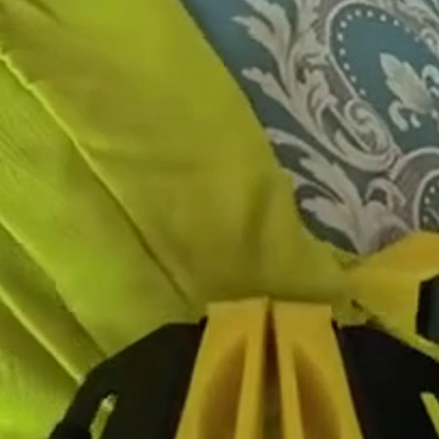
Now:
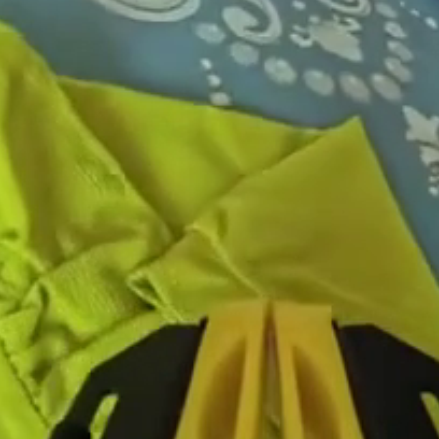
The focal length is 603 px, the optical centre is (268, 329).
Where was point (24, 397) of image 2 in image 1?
out of view
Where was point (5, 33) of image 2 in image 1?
out of view
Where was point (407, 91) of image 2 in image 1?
out of view
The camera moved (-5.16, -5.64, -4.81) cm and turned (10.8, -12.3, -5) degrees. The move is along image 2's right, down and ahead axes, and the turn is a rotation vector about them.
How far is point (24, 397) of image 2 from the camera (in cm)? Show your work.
In image 1: out of view, so can't triangulate
Depth by eye ≈ 19.5 cm
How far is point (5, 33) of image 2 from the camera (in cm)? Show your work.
In image 1: out of view, so can't triangulate
Depth by eye ≈ 20.6 cm
